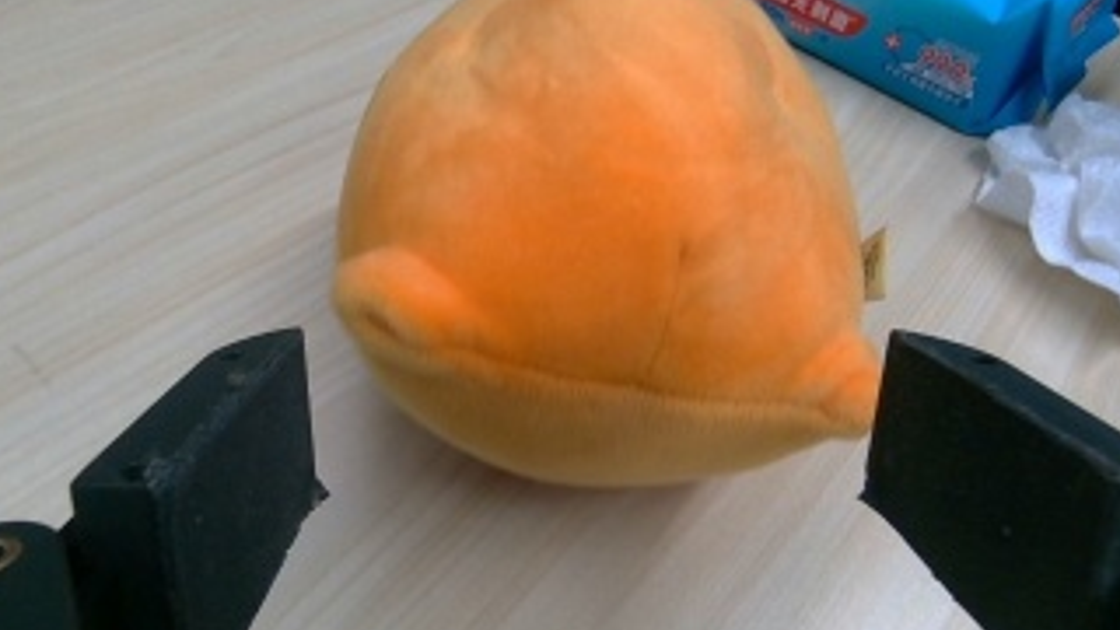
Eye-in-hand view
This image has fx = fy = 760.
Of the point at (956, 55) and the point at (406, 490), the point at (406, 490) is lower.
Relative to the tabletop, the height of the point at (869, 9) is 1.3 in.
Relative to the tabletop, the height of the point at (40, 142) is 0.0 in.
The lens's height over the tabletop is 7.2 in.
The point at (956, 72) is 1.0 in above the tabletop.
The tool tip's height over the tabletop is 3.6 in.
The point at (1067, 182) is 1.1 in above the tabletop.
